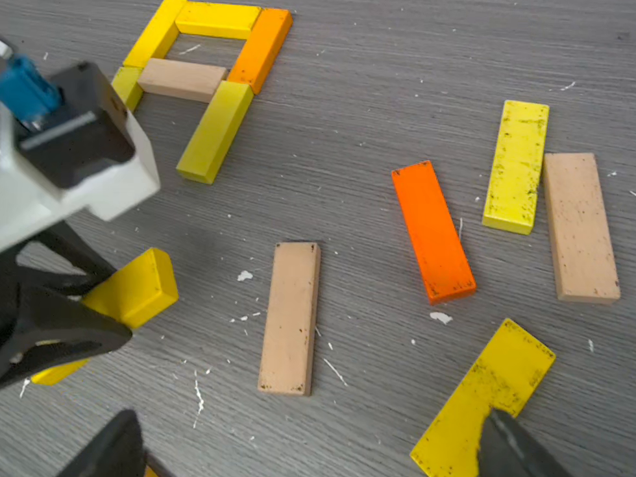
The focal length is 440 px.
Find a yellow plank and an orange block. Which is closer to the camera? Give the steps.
Yellow plank: at (200, 163), depth ~ 34.9 cm
Orange block: at (426, 211), depth ~ 28.3 cm
Comparison: 28.3 < 34.9
Closer to the camera: orange block
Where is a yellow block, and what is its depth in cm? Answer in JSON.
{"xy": [512, 365], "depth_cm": 23.4}
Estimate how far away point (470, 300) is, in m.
0.266
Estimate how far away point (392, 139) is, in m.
0.329
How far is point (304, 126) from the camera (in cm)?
35.6
